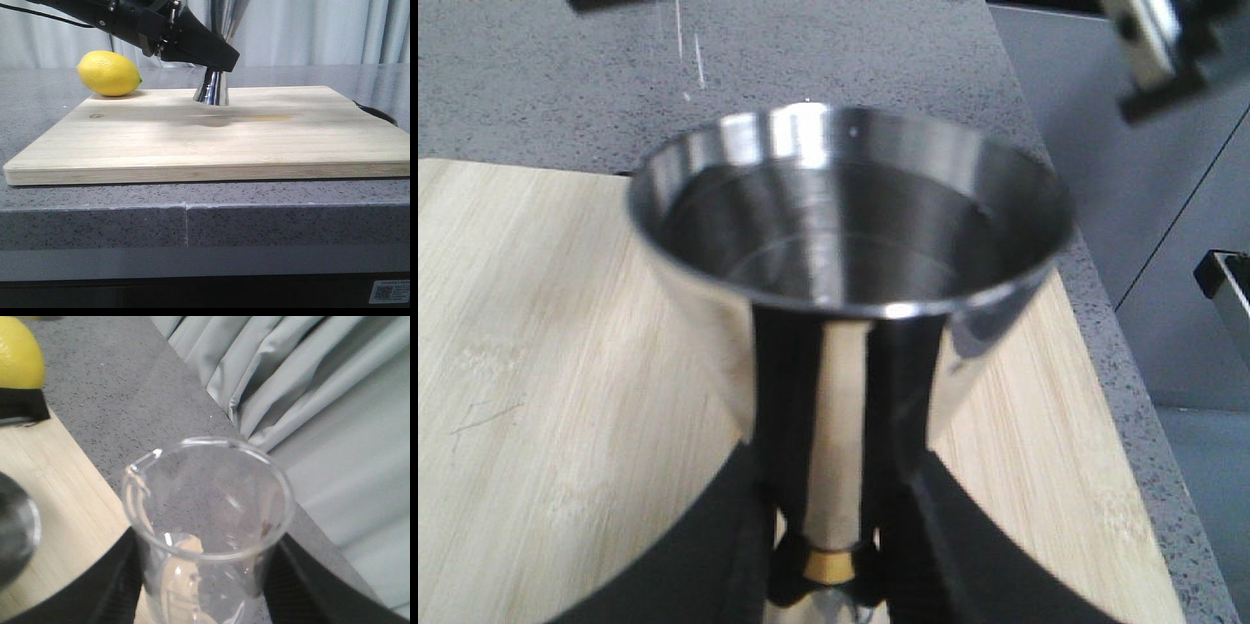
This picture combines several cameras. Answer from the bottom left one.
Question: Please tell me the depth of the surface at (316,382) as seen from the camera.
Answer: 49.3 centimeters

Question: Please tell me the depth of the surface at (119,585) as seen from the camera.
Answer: 8.3 centimeters

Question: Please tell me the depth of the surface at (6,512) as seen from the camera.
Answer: 23.5 centimeters

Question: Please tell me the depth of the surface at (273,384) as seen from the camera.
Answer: 50.4 centimeters

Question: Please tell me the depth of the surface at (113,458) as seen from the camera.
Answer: 35.0 centimeters

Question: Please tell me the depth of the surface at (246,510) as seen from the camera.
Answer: 11.6 centimeters

